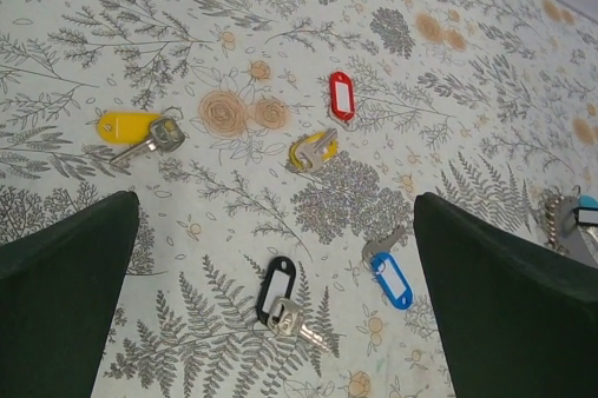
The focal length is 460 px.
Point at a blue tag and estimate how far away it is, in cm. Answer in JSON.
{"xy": [391, 277], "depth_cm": 36.4}
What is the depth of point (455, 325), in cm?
11.7
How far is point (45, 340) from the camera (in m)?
0.093
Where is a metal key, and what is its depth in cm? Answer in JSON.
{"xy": [309, 153], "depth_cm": 37.1}
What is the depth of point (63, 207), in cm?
27.6
